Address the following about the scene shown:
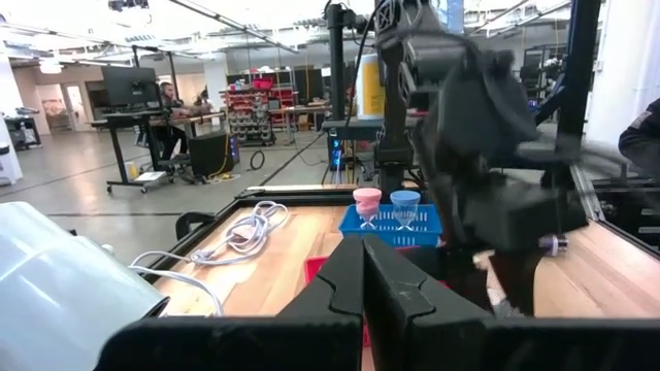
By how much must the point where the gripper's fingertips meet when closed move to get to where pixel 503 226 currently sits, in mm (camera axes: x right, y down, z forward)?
(116, 9, 136)

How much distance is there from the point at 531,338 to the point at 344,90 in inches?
47.13

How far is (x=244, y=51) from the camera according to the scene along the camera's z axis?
4.897 meters

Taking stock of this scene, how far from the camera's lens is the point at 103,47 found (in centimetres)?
478.6

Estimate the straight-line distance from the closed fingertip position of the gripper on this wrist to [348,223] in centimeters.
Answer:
42.6

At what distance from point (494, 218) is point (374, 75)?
902mm

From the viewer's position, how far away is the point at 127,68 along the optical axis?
3572 millimetres

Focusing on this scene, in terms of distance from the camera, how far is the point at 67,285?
251 mm

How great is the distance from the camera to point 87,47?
475.6 cm

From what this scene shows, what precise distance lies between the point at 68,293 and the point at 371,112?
986mm

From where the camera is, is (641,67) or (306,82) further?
(306,82)

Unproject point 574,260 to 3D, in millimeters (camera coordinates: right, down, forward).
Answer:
(348, 103, 475)

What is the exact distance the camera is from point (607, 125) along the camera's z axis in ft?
11.241

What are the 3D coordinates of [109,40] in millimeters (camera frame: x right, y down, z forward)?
(-3164, -2099, 4684)

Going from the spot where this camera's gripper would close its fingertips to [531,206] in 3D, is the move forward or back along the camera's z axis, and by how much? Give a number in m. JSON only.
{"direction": "forward", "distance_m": 0.124}

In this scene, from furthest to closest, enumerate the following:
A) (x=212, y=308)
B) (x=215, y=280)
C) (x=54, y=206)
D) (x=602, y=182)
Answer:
(x=54, y=206)
(x=602, y=182)
(x=215, y=280)
(x=212, y=308)

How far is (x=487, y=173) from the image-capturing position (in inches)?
10.28

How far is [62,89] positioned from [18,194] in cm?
182.6

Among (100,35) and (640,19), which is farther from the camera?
(100,35)

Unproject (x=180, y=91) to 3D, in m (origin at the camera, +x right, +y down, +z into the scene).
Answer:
(-2.263, -1.452, 4.946)

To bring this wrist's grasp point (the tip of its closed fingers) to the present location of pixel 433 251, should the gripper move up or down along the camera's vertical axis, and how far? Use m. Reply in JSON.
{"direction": "down", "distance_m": 0.034}

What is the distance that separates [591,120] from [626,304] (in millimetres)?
4066

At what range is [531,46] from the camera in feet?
13.846

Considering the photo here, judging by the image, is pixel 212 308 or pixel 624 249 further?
pixel 624 249

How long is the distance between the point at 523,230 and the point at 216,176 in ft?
14.452

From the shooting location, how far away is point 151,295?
298mm

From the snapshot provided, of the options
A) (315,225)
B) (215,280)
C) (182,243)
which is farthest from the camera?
(315,225)
